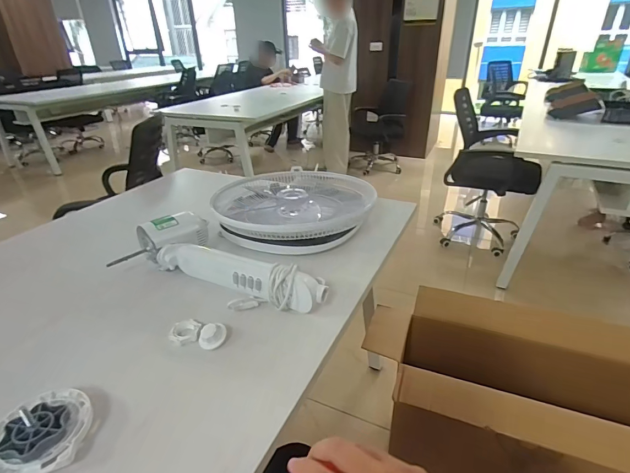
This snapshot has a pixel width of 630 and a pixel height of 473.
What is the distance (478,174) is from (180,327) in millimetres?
2158

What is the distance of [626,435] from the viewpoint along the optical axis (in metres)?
0.76

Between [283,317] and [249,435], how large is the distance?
0.24 m

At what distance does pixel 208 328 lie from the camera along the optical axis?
0.64 m

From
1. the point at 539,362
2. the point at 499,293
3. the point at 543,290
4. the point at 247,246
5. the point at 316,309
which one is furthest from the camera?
the point at 543,290

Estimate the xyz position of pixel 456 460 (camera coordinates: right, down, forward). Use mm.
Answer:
(367, 581, 932)

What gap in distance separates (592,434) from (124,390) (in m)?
0.95

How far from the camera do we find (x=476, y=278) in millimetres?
2456

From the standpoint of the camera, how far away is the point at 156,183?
164.4cm

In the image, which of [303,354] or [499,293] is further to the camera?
[499,293]

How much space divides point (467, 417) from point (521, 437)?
11.8 centimetres

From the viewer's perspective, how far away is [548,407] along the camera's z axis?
0.84m

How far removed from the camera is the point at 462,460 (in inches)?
36.53

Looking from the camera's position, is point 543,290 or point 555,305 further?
point 543,290

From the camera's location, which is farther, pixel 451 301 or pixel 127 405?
pixel 451 301

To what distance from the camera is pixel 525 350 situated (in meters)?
1.10

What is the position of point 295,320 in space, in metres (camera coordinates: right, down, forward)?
(-0.038, 0.163, 0.695)

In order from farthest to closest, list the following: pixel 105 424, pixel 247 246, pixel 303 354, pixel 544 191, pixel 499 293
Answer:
pixel 499 293 > pixel 544 191 > pixel 247 246 > pixel 303 354 > pixel 105 424

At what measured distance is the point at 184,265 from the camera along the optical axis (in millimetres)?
819

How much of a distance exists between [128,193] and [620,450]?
1724mm

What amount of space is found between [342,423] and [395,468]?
129.3 cm

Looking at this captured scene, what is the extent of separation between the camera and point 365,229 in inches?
40.92

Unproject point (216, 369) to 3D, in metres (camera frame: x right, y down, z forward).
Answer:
(-0.165, 0.222, 0.599)
